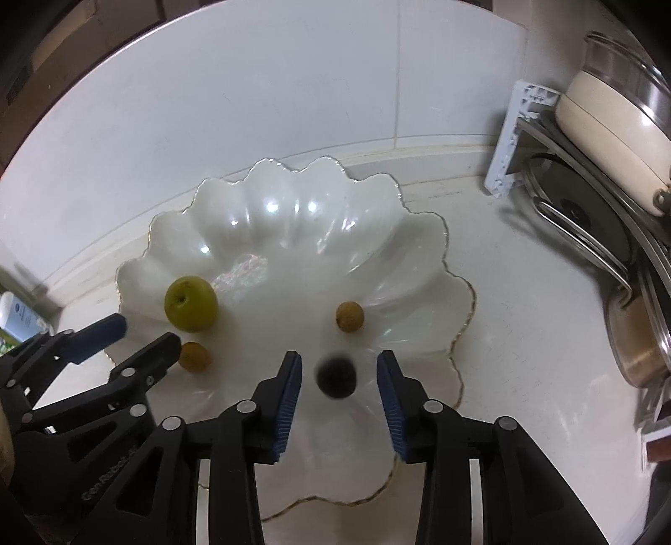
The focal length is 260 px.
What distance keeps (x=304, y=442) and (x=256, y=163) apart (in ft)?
0.817

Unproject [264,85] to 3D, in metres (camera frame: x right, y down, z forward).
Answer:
(-0.067, -0.182, 0.172)

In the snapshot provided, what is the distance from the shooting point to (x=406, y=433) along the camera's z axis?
0.226 ft

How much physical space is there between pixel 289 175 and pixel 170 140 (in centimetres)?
13.1

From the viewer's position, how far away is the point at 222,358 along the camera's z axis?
7.75 inches

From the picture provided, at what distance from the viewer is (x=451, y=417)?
0.224 feet

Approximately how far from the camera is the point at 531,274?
0.748ft

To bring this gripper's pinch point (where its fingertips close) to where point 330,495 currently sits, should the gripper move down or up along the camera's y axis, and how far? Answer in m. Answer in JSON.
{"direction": "down", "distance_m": 0.067}

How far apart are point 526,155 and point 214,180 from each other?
371mm

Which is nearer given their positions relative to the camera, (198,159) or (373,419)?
(373,419)

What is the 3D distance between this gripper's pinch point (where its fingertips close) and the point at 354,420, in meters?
0.062

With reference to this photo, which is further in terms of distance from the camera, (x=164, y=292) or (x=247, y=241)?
(x=247, y=241)

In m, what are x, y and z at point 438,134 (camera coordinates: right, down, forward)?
(0.123, -0.191, 0.264)

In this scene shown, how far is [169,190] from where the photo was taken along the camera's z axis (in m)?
0.225

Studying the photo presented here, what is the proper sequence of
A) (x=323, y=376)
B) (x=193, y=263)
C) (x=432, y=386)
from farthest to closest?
(x=193, y=263) → (x=323, y=376) → (x=432, y=386)

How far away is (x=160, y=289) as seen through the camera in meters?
0.207

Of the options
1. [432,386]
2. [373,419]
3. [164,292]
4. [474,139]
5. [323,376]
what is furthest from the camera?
[474,139]

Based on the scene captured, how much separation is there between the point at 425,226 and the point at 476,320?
9.9 centimetres

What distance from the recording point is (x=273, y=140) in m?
0.225

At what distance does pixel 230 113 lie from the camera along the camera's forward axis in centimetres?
18.5

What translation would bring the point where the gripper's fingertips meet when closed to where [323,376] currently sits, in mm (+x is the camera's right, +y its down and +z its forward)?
(-13, 29, 56)

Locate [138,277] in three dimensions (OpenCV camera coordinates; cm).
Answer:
(-18.9, -1.0, 18.9)

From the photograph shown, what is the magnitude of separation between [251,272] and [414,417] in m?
0.207

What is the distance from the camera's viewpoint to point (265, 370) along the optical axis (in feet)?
0.630

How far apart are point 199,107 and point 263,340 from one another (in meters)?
0.221

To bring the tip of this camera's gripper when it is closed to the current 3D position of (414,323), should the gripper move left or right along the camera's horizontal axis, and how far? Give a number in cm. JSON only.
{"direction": "right", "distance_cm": 5.1}
